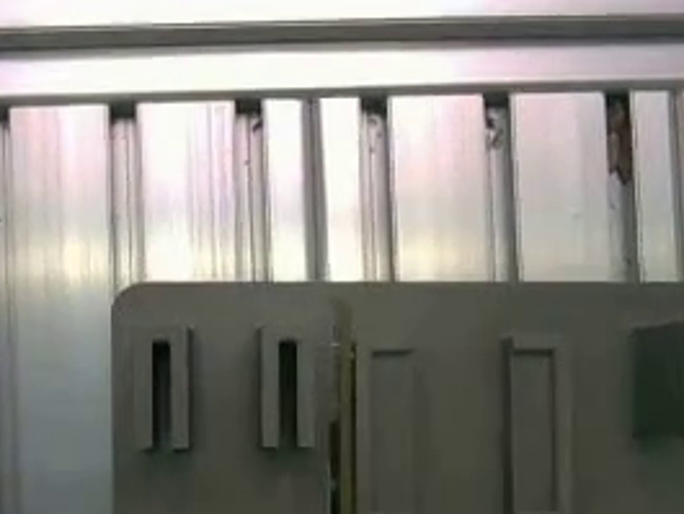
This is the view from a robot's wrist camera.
At what distance from the camera does the spot at (176, 182) appear in cm? A rough figure will do.
=> 32 cm
How far does the camera sit from the spot at (107, 334) in cm? A rough figure will do.
=> 31 cm
How far does the camera sit from the spot at (649, 295) in cm? A rough figure will do.
=> 33 cm
How far is the spot at (502, 282) from me, looking through this camera in cm? A rough figure will do.
=> 32 cm
camera to the spot at (78, 435) distance pls
(in cm) A rough figure will do.
=> 31 cm
